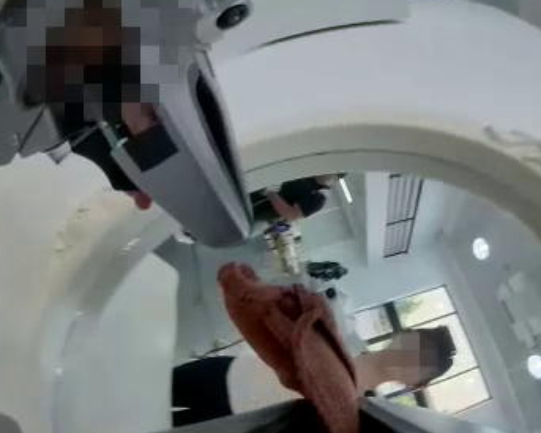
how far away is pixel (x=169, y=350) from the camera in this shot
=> 70.5 cm
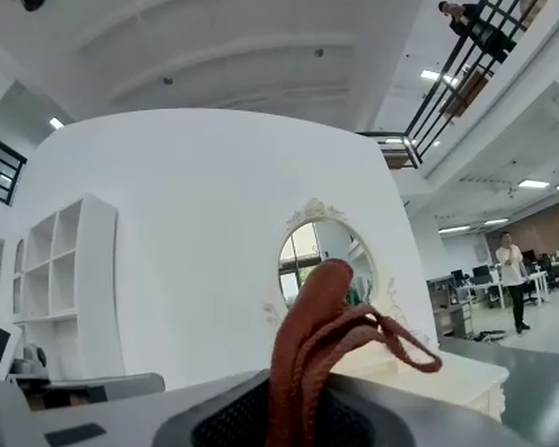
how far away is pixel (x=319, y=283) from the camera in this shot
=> 10.7 cm
